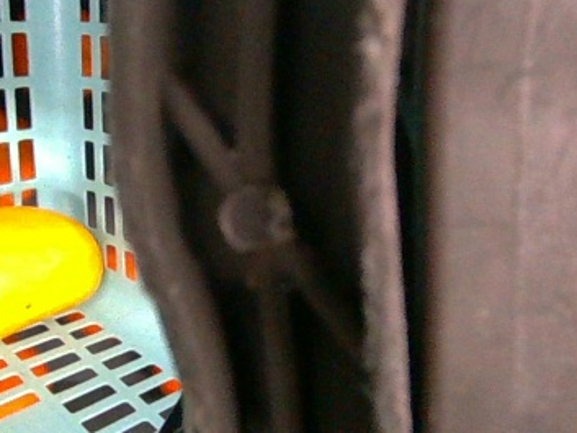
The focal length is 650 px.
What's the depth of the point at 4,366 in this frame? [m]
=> The camera is 0.283 m from the point at 4,366.
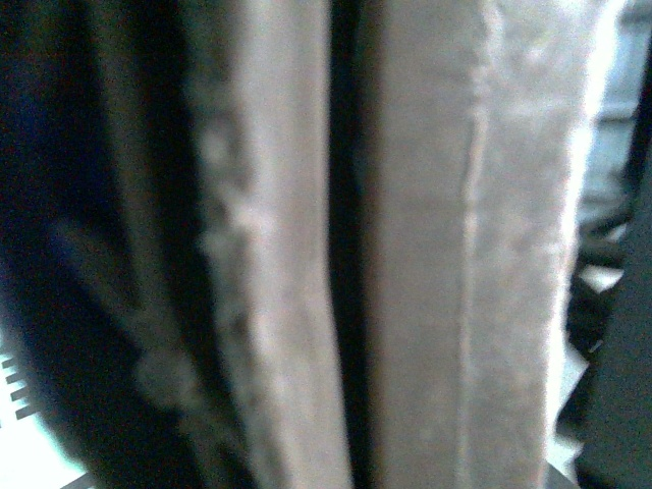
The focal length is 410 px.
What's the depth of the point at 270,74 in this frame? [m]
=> The camera is 0.061 m from the point at 270,74.
